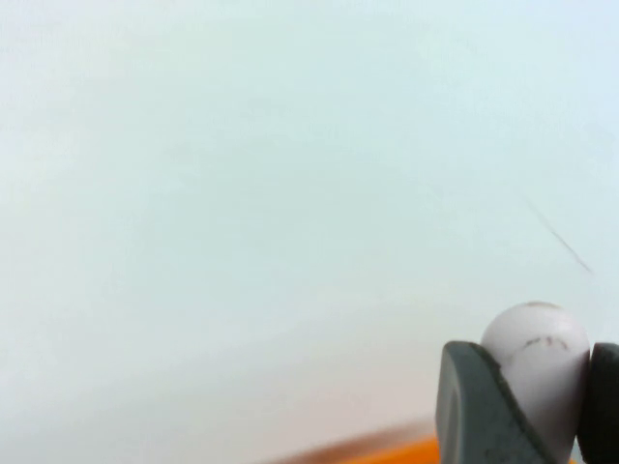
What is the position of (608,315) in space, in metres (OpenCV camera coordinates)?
(0.305, 0.077, 0.593)

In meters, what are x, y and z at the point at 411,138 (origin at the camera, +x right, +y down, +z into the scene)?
(0.074, -0.071, 0.408)

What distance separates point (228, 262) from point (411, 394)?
0.238 meters

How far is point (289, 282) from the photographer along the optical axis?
432 millimetres

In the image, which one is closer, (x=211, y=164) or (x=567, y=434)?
(x=567, y=434)

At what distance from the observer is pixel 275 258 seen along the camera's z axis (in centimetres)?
41.7

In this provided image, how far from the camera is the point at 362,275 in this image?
452 millimetres

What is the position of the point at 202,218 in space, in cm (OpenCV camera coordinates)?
(-6.8, -1.4, 38.3)

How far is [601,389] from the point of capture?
0.105 m

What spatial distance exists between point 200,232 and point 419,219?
167 millimetres

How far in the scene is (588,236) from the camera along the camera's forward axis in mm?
523

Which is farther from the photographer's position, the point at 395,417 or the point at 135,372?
the point at 395,417

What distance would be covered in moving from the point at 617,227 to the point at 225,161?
372 mm

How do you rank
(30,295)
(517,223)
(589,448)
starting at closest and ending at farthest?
(589,448) < (30,295) < (517,223)

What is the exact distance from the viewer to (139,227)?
372 mm

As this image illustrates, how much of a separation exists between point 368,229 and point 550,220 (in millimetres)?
174

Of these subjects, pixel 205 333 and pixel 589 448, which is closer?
pixel 589 448

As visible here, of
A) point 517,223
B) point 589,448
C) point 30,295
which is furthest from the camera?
point 517,223

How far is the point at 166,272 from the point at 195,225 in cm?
3.9

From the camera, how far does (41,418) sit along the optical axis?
1.349 ft

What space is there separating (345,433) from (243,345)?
0.153 meters

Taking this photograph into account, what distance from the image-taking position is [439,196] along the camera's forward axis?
1.448 ft

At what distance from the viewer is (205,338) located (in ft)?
1.407
